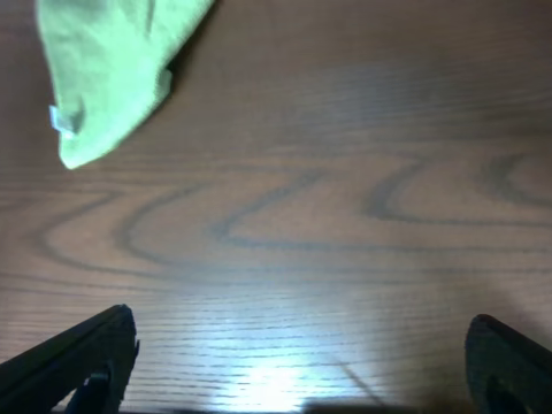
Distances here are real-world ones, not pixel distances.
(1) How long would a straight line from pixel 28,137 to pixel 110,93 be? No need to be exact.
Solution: Best guess: 11 cm.
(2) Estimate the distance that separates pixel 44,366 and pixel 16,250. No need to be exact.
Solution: ~39 cm
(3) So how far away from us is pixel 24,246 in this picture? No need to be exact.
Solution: Roughly 39 cm from the viewpoint.
